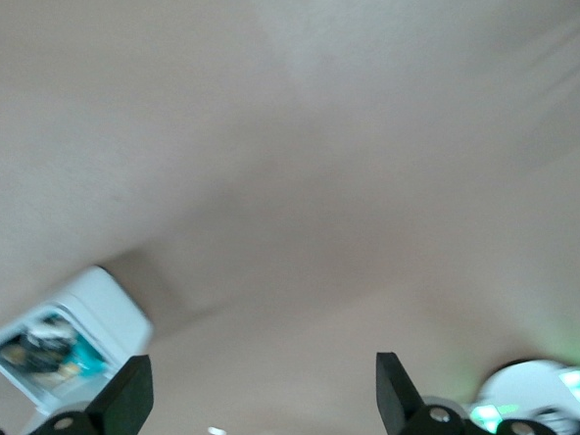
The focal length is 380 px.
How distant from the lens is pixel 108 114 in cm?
50.7

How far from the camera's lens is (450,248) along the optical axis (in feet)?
1.889

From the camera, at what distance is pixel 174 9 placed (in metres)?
0.462

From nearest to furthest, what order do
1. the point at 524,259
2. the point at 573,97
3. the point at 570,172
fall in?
1. the point at 573,97
2. the point at 570,172
3. the point at 524,259

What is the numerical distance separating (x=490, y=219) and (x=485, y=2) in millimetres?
289

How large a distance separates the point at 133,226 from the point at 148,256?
51mm

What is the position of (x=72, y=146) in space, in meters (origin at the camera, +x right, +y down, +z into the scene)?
(-0.301, -0.099, 0.523)

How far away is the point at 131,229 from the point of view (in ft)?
1.862

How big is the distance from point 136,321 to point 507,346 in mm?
616

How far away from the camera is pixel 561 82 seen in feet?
1.599

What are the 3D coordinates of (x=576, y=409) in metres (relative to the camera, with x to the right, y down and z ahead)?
(0.455, 0.304, 0.595)

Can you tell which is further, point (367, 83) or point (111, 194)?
point (111, 194)

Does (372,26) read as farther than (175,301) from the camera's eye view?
No

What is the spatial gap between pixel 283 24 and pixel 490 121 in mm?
300

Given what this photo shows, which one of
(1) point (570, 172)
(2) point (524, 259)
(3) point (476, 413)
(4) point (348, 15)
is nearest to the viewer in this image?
(4) point (348, 15)

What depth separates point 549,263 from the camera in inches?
22.92

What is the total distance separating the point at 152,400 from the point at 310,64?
0.434 meters

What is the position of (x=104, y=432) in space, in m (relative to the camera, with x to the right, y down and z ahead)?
(-0.055, 0.064, 0.111)

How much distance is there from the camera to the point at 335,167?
53.2 cm

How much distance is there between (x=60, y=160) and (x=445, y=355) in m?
0.681

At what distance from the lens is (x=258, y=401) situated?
27.15 inches

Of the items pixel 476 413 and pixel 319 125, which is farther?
pixel 476 413

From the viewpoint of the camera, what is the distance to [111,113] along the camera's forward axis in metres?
0.507
